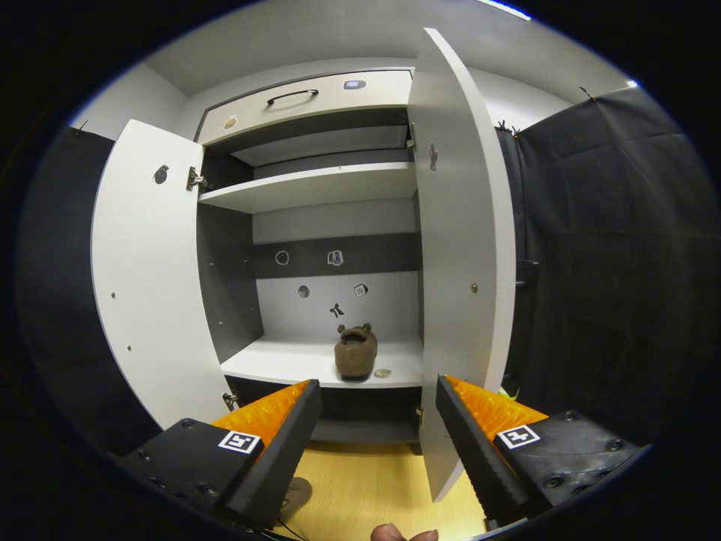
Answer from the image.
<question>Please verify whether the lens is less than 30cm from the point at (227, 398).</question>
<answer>No.</answer>
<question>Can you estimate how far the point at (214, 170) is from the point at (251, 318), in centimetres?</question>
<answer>49.0cm.</answer>
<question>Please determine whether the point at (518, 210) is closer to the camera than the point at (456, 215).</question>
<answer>No.</answer>
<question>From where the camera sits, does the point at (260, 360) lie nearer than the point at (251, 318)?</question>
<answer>Yes.</answer>
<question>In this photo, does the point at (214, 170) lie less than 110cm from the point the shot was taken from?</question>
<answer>Yes.</answer>
